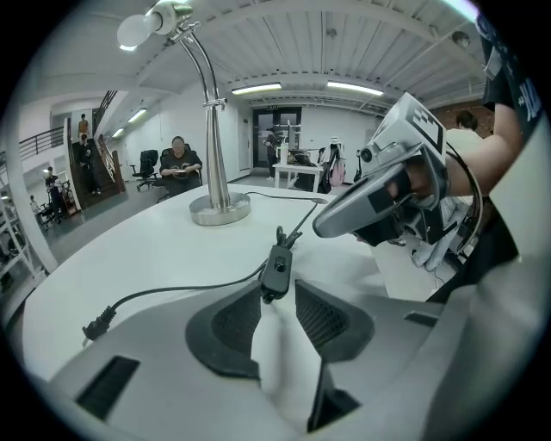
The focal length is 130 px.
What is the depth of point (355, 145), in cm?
377.0
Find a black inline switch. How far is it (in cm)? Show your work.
Position in the image: (276, 276)
Endpoints: (262, 273), (290, 275)
Size in the image = sqrt((290 - 262)^2 + (275 - 273)^2) = 28 px
Actual size ≈ 2.6 cm
Depth = focal length * actual size / size in the image = 130 * 2.6 / 28 = 12.1 cm
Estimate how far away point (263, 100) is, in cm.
316.8
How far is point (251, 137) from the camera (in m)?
4.347
